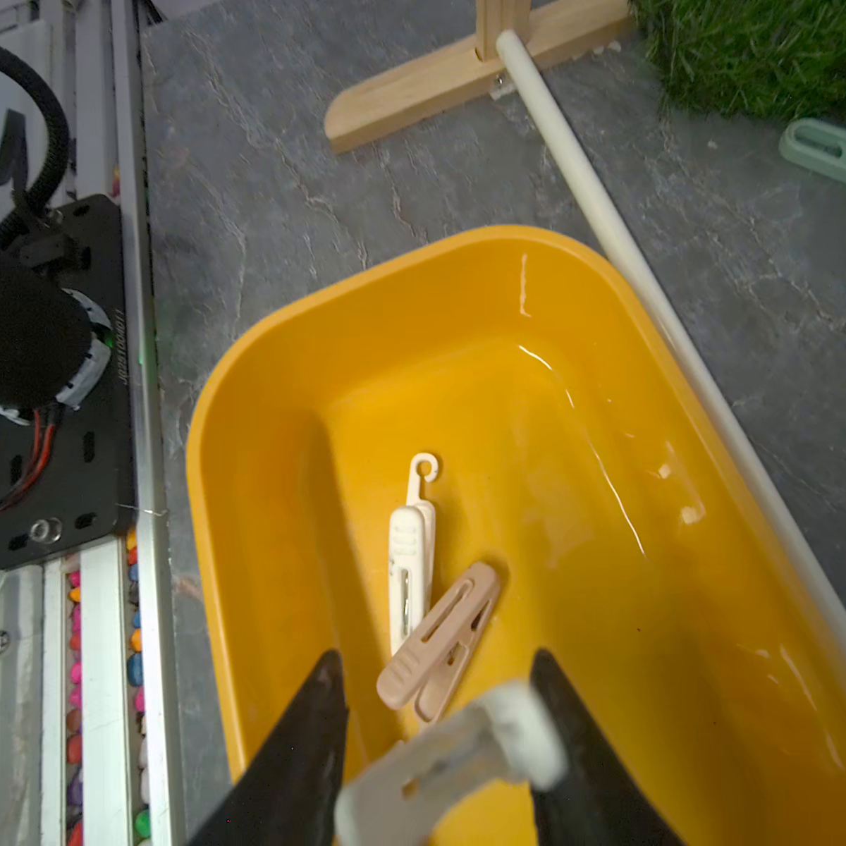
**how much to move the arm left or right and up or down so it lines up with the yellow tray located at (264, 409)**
Lining up the fingers on the yellow tray located at (264, 409) means moving them 6.9 centimetres left and 0.3 centimetres up.

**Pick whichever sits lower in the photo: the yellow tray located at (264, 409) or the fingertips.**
In the photo, the fingertips appear lower than the yellow tray located at (264, 409).

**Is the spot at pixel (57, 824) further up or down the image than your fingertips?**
The spot at pixel (57, 824) is further down in the image.

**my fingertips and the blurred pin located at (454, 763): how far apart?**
Measured from the fingertips, the blurred pin located at (454, 763) is 1.3 centimetres away.

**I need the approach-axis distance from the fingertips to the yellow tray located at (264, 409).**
In the gripper's forward direction, the gap from the tips to the yellow tray located at (264, 409) measures 11.0 centimetres.

